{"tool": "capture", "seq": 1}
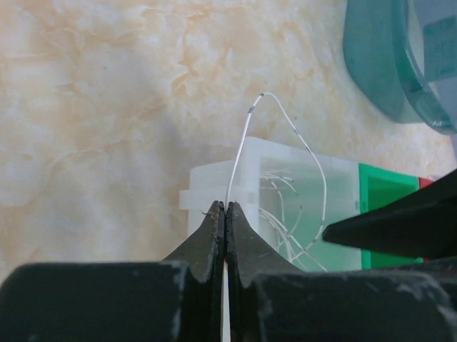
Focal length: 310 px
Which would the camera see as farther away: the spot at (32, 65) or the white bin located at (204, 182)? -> the white bin located at (204, 182)
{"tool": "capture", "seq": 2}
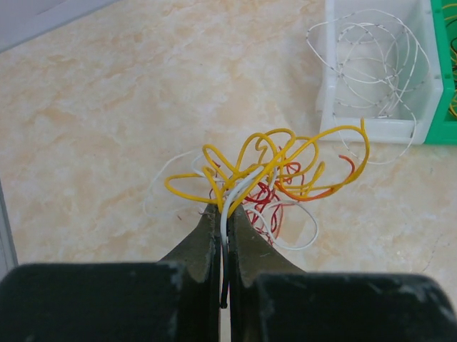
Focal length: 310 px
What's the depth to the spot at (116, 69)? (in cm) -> about 46.7 centimeters
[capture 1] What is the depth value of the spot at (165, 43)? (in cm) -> about 23.9 centimeters
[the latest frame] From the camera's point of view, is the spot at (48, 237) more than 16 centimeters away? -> yes
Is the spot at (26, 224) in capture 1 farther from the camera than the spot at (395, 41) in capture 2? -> no
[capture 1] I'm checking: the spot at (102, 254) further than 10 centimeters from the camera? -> yes
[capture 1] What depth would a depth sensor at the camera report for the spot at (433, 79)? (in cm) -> about 50.1 centimeters
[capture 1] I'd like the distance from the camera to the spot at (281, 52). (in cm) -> about 32.6 centimeters
